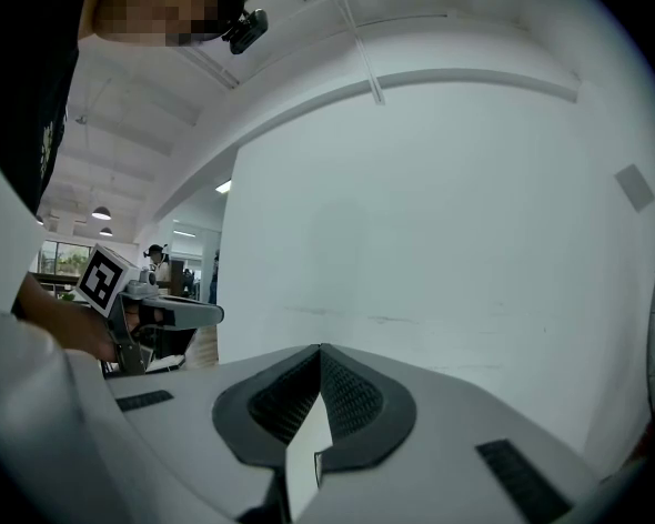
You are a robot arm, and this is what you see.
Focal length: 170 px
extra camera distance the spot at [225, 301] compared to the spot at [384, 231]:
33 cm.
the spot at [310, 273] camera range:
65 cm.
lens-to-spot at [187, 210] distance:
306 cm.
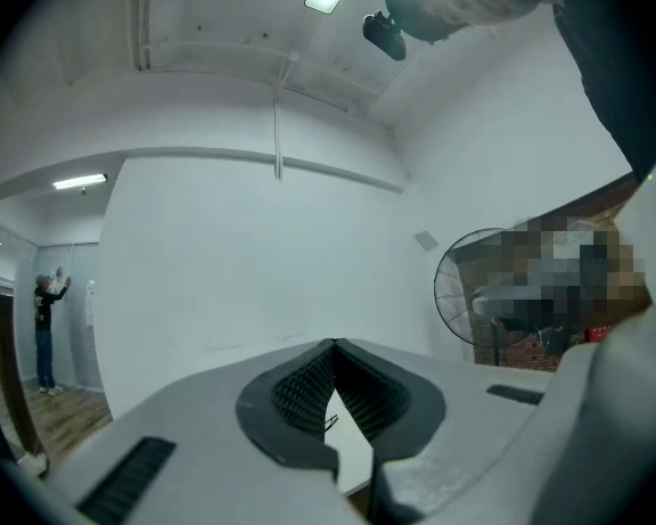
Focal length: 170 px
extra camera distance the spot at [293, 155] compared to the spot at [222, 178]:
20 cm.
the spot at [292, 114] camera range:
115 cm.
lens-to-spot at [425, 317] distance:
131 cm.
